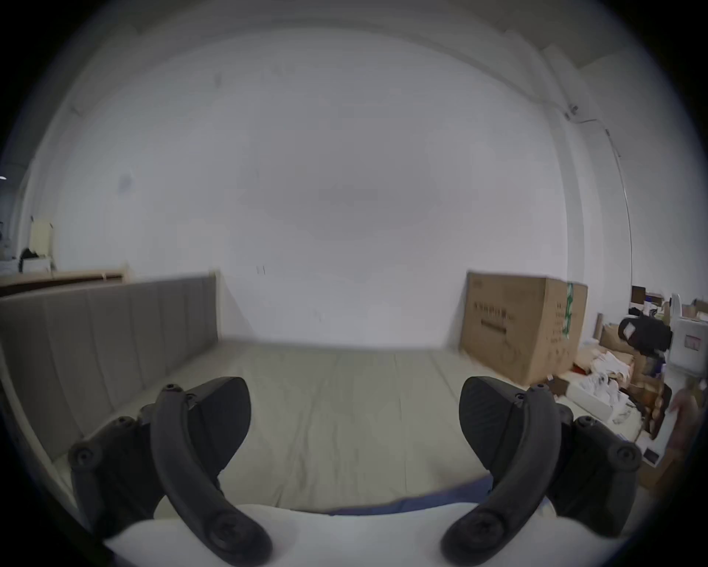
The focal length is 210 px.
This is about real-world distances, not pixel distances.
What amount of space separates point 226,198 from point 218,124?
0.615 m

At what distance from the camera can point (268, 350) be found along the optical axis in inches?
37.74

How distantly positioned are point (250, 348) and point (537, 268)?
2.097 m

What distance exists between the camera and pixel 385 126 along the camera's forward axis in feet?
3.529

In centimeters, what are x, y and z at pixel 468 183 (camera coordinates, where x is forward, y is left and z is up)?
(116.6, -76.1, 67.5)

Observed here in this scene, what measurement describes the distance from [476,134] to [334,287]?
1537mm

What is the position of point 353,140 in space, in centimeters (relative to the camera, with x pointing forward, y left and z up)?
(107.0, 0.7, 86.5)

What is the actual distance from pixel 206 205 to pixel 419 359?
1.517 meters

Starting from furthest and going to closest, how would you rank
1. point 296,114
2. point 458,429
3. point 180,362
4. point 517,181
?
point 517,181, point 296,114, point 180,362, point 458,429

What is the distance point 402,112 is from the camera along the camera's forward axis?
3.518 ft

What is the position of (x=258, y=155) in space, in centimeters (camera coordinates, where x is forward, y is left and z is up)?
(102.2, 57.3, 77.1)

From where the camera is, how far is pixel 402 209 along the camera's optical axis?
1144mm

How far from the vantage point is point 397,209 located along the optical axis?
3.743ft

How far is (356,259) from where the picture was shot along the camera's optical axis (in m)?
1.145

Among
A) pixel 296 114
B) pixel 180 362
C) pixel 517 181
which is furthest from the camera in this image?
pixel 517 181

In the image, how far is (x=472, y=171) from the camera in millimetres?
1160

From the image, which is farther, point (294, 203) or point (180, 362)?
point (294, 203)

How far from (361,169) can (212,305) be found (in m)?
1.108

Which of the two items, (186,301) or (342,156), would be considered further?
(342,156)

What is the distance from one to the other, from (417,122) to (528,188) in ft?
3.490

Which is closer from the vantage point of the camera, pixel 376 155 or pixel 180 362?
pixel 180 362

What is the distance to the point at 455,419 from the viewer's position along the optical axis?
0.517 m

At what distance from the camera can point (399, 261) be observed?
117.1cm
